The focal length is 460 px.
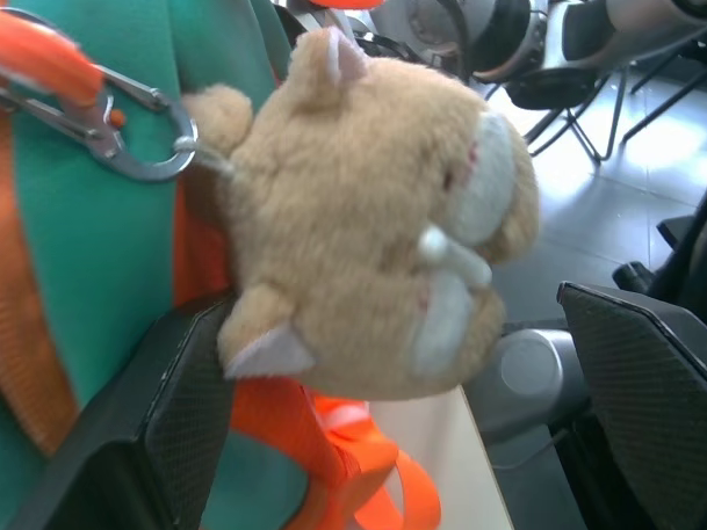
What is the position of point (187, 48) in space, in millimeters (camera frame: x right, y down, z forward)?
(-33, -44, 91)

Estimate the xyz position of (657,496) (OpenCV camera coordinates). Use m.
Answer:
(0.048, 0.037, 0.071)

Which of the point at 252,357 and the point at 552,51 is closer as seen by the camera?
the point at 252,357

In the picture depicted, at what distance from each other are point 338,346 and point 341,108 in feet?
0.147

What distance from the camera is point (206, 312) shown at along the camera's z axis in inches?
3.08

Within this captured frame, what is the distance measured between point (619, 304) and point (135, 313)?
8.5 cm

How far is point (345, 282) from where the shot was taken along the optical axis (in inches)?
3.16

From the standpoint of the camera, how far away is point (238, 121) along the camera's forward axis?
85 millimetres

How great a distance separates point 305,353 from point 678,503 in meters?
0.062

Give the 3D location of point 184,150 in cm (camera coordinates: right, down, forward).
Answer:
(-2.9, -2.0, 7.7)

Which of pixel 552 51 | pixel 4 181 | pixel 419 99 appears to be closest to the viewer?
pixel 4 181

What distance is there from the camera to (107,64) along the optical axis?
0.072 metres

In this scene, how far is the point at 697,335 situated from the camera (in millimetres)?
69

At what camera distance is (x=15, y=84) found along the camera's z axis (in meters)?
0.062

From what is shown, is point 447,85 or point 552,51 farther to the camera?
point 552,51

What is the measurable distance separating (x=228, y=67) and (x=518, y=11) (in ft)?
0.913

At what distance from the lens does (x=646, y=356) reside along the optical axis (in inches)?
2.90

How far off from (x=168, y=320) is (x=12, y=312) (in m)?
0.022

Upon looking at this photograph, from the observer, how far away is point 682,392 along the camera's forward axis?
0.065 meters

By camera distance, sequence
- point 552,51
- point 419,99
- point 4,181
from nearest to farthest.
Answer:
point 4,181 → point 419,99 → point 552,51

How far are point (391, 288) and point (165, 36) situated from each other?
5.9 centimetres

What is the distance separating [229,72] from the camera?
99 millimetres

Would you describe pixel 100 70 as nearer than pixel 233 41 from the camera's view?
Yes
